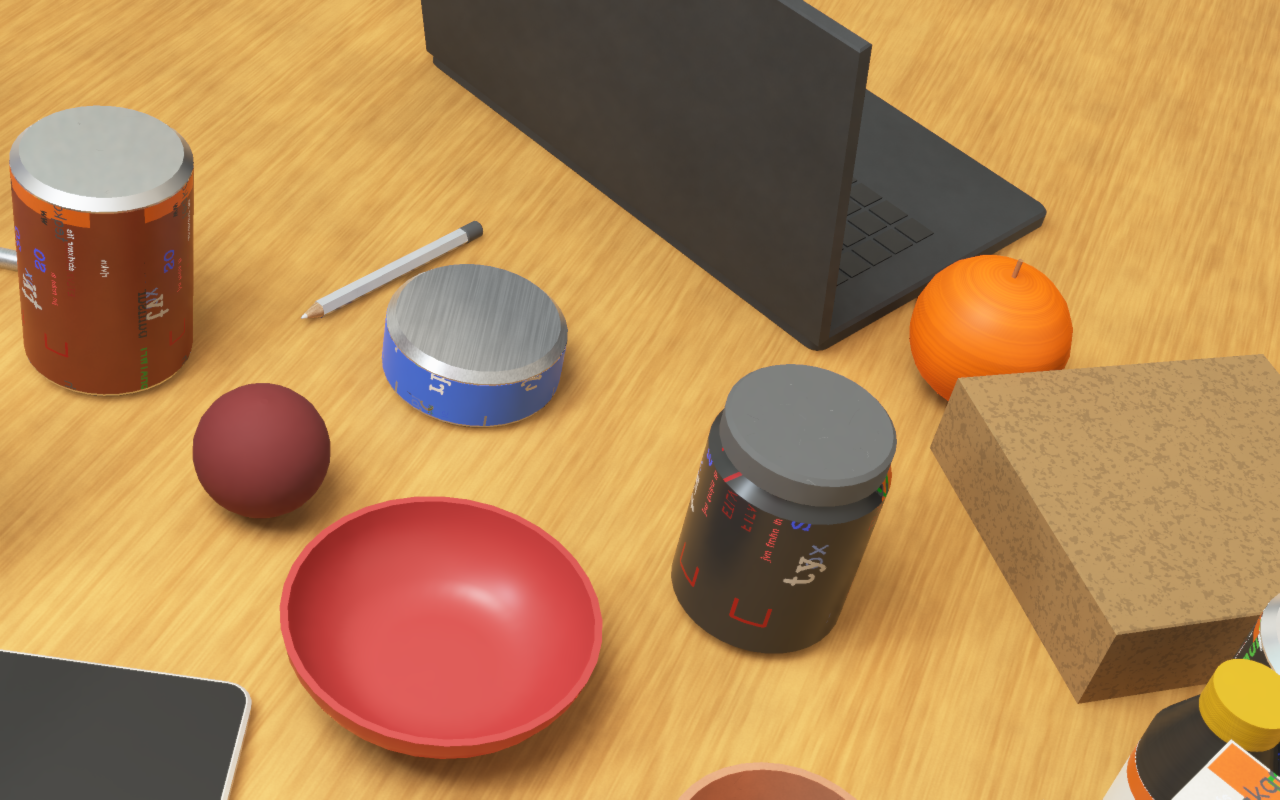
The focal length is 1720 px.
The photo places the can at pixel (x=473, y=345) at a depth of 0.78 m.
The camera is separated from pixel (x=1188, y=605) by 0.72 m.
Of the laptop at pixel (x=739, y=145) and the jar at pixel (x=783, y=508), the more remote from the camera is the laptop.
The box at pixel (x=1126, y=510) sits 0.76 m from the camera.
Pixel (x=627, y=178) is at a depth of 0.92 m.
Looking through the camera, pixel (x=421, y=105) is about 0.98 m away.
